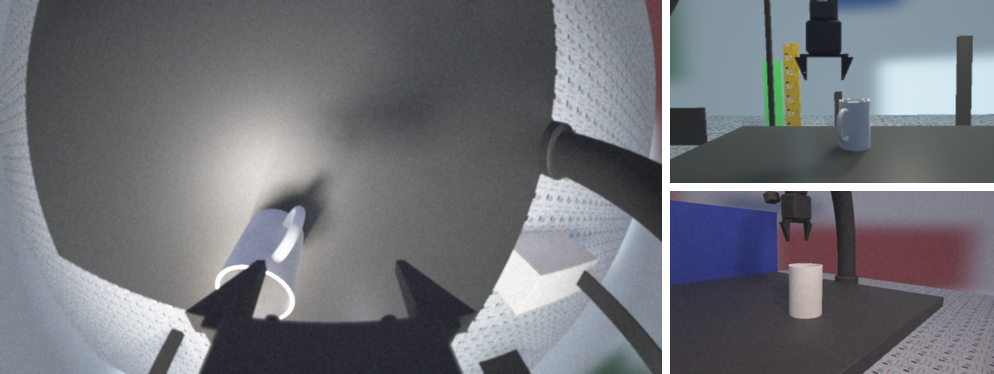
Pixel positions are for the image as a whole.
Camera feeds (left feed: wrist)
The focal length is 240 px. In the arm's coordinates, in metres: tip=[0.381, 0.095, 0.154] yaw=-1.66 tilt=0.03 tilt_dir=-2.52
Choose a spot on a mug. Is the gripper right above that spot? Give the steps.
Mug: at (263, 247)
Where the gripper would land: (327, 175)
Error right in the picture ~ -0.057 m
Error up in the picture ~ -0.040 m
Picture right, in the arm's axes = (cos(yaw), sin(yaw)) = (cos(-1.66), sin(-1.66)) = (-0.089, -0.996)
Picture up, in the arm's axes = (-sin(yaw), cos(yaw)) = (0.996, -0.089)
Move = error right * picture right + error up * picture up = -0.057 * (-0.089, -0.996) + (-0.040) * (0.996, -0.089) = (-0.035, 0.060) m
Target = tip + move = (0.381, 0.095) + (-0.035, 0.060) = (0.346, 0.155) m
Length of the move = sqrt((-0.035)**2 + 0.060**2) = 0.069 m
Lined up (within 0.02 m)? 0.069 >= 0.02, so no
